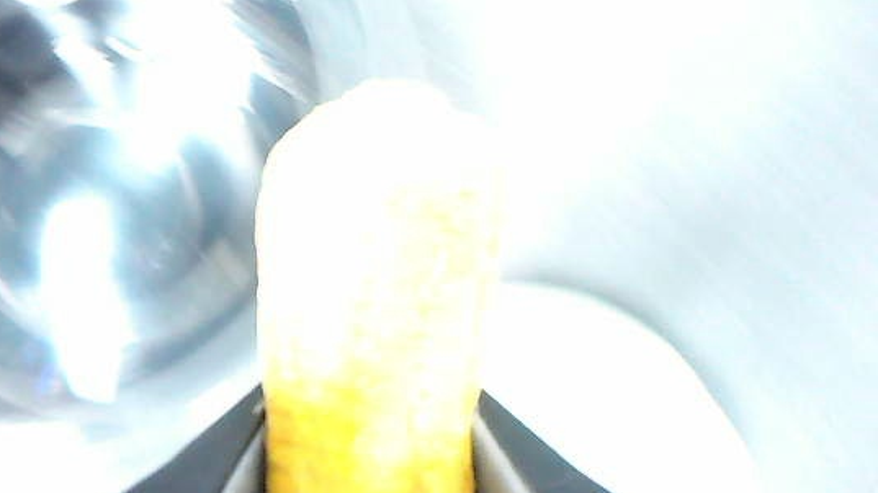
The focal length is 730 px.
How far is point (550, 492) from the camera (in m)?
0.092
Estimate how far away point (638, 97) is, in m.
0.387
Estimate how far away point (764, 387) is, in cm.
36.9
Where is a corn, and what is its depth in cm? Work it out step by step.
Pixel: (373, 405)
Edge pixels: (262, 366), (478, 366)
Apparent size = 478 - 262 = 216 px
True size: about 3.2 cm
Depth = focal length * true size / apparent size = 730 * 3.2 / 216 = 10.8 cm
